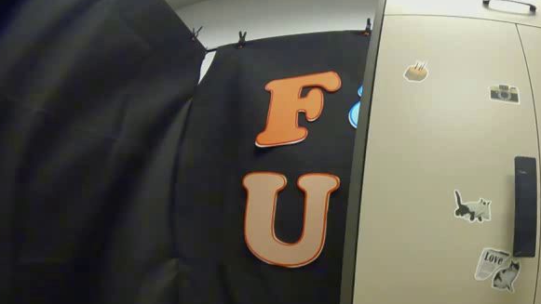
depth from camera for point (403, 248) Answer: About 35.0 centimeters.
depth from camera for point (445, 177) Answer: About 35.5 centimeters.
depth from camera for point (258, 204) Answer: About 110.7 centimeters.
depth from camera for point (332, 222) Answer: About 97.0 centimeters.
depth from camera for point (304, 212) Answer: About 102.3 centimeters.
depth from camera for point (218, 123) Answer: About 128.3 centimeters.
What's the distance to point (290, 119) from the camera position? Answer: About 117.5 centimeters.
